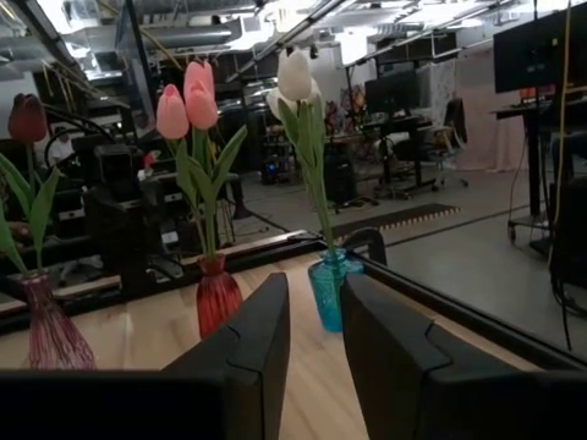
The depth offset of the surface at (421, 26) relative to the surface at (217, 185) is 17 feet.
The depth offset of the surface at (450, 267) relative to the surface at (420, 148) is -8 feet.
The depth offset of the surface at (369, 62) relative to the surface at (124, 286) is 16 feet.
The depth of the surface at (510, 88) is 9 feet.
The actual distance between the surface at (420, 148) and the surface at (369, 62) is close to 5 feet.
